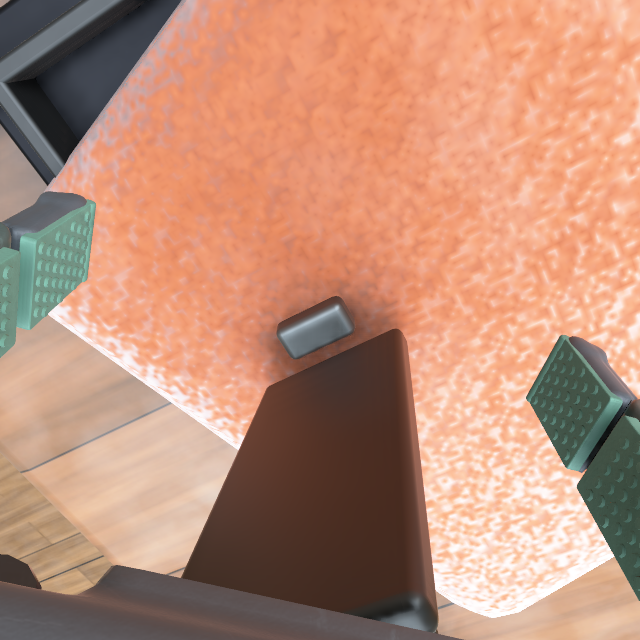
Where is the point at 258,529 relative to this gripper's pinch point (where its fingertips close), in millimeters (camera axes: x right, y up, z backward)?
(-17, -55, 32)

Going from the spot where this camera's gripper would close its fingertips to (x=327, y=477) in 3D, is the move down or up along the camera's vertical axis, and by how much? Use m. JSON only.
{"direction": "down", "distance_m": 0.044}

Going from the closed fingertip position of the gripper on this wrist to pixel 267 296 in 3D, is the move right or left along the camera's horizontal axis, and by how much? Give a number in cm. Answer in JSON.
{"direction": "left", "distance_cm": 2.3}

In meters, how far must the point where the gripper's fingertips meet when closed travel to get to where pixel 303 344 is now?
0.062

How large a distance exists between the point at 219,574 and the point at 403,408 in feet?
0.210

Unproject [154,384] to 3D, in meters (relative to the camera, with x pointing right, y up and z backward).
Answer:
(-0.074, -0.029, -0.258)

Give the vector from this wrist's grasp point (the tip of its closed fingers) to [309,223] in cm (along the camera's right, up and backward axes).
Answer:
(-0.6, 3.2, -4.5)

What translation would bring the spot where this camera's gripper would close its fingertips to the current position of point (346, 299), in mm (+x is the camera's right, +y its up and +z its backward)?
(9, 4, -59)

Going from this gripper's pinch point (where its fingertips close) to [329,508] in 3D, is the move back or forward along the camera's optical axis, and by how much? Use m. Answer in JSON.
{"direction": "back", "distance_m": 0.039}

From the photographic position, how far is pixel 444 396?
0.250 metres

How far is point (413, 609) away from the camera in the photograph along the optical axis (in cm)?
9.5

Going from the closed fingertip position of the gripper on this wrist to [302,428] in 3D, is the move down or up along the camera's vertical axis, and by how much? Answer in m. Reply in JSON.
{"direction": "down", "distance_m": 0.038}

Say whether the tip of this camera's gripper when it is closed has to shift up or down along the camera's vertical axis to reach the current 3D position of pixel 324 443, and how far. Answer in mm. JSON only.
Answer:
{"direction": "down", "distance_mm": 39}

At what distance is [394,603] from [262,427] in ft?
0.352

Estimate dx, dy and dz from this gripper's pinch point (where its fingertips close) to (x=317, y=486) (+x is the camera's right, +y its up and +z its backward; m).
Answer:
(-0.003, -0.045, 0.028)

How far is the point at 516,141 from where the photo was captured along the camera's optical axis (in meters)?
0.201

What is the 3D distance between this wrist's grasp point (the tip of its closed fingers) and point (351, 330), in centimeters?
5.9

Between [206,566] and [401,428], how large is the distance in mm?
58

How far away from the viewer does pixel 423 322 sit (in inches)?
9.20

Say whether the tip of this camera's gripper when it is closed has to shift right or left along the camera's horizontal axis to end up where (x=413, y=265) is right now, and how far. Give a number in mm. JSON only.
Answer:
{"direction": "right", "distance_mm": 34}
